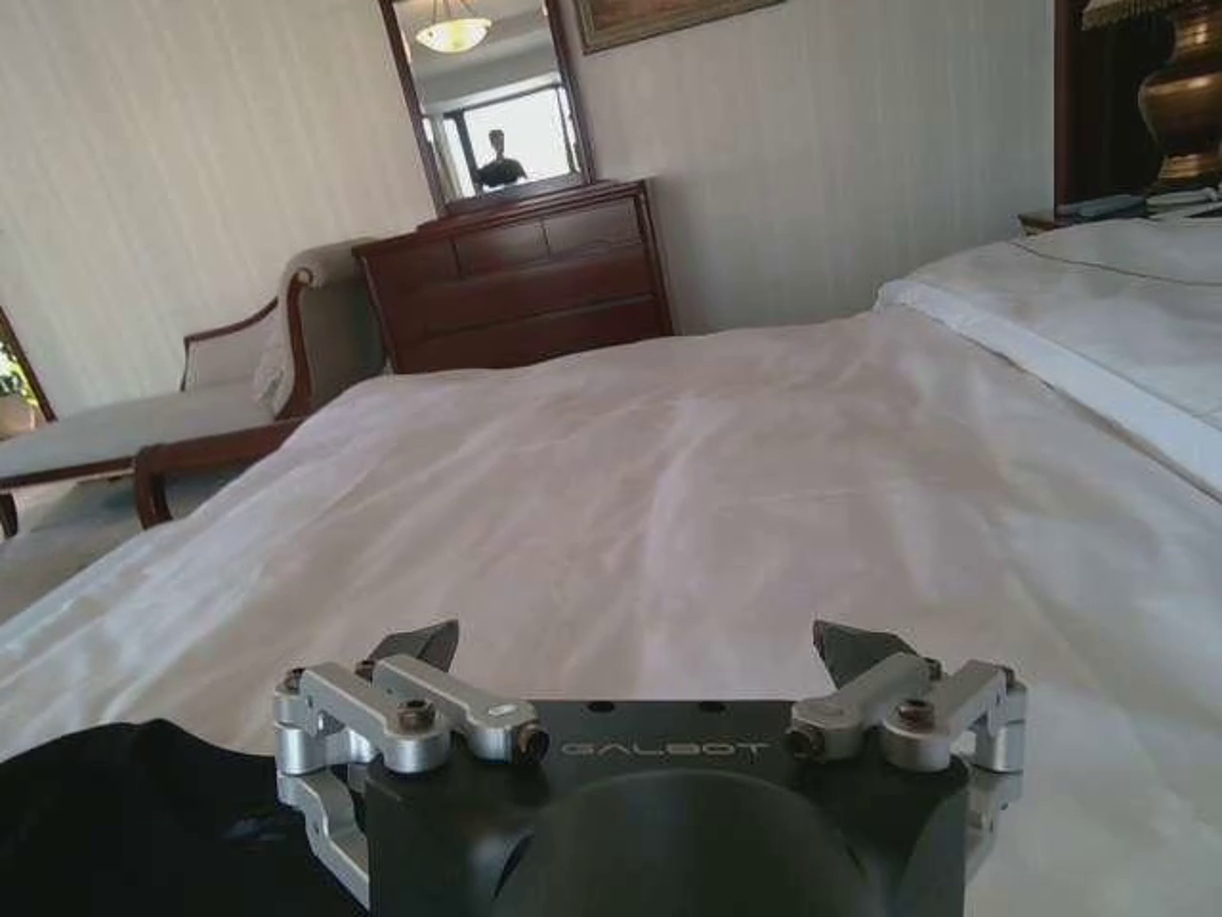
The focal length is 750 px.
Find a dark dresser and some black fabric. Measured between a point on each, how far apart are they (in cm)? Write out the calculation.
Dark dresser: at (554, 276), depth ≈ 281.0 cm
Black fabric: at (125, 820), depth ≈ 41.8 cm
Difference in the image plane ≈ 91.4 cm
Depth difference = 281.0 - 41.8 = 239.2 cm
Distance = √(difference in the image plane² + depth difference²) = √(91.4² + 239.2²) = 256.1 cm
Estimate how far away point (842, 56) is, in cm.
283.6
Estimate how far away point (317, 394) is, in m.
2.891
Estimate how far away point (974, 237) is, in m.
2.995
